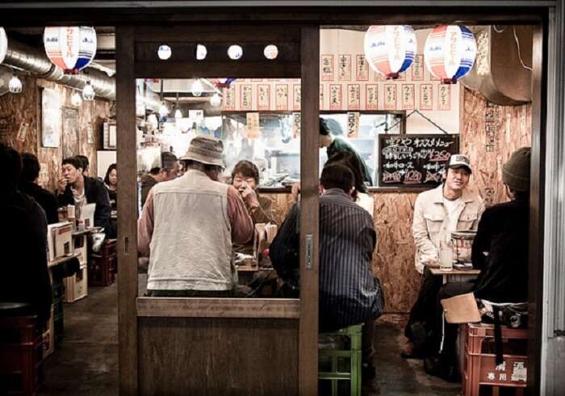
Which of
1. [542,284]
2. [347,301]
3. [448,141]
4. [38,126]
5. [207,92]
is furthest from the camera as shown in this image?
[38,126]

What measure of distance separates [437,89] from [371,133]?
108 centimetres

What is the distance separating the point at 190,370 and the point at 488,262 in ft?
9.16

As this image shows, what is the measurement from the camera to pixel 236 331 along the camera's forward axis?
4.73 metres

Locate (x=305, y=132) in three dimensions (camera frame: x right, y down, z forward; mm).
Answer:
(159, -449, 4500)

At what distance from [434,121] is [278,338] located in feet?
17.5

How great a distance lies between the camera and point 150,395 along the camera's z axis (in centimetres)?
479

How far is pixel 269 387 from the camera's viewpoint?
4750 mm

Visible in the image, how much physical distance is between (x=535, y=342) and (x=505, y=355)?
1.21m

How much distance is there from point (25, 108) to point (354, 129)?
6619 mm

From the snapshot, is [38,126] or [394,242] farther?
[38,126]

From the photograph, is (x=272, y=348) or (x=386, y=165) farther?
(x=386, y=165)

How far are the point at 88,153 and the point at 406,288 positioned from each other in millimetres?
9410

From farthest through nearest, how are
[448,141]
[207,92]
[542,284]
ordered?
[448,141]
[207,92]
[542,284]

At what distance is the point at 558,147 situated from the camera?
162 inches

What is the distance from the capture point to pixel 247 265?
525 centimetres

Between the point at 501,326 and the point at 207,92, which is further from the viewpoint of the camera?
the point at 207,92

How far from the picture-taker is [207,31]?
15.0ft

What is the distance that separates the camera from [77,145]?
48.8ft

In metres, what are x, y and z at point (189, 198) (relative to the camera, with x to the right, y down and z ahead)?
(-0.69, 0.00, 4.81)

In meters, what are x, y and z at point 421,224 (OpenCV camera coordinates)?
(1.75, 0.33, 8.19)

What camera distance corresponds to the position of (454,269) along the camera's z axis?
22.2 ft

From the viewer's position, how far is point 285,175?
6.38m
